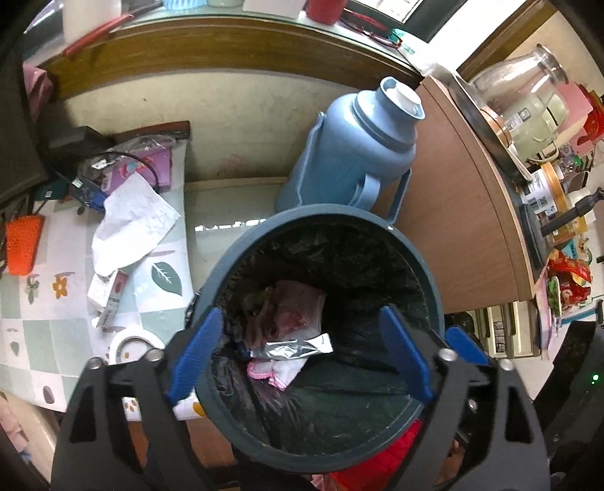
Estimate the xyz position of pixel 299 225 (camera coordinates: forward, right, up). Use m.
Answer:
(0.215, -0.001, 0.019)

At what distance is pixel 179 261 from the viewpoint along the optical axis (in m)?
0.32

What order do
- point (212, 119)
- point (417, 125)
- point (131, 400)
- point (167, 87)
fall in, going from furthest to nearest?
point (212, 119) → point (417, 125) → point (167, 87) → point (131, 400)

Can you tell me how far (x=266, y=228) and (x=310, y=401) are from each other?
0.27 meters

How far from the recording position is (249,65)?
0.27 metres

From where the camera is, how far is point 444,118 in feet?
0.95

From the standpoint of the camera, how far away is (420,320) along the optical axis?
0.827ft

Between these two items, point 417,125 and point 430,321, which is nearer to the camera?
point 430,321

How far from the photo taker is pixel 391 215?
14.23 inches

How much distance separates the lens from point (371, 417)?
0.699 ft

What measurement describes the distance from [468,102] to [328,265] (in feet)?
1.13

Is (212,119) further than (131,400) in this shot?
Yes

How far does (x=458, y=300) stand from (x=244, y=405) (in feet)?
1.17

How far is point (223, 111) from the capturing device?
365 mm

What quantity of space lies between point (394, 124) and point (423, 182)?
0.16 m

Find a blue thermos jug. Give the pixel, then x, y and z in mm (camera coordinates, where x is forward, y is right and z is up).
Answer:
[351, 151], at (273, 65, 120)

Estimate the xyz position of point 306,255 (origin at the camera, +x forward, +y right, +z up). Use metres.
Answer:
(0.294, 0.008, -0.012)

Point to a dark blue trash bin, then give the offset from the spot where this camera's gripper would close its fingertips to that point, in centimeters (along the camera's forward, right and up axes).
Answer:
(418, 263), offset (11.2, 13.6, 1.5)

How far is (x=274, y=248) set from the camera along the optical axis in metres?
0.25

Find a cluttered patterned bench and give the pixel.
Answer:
(45, 309)
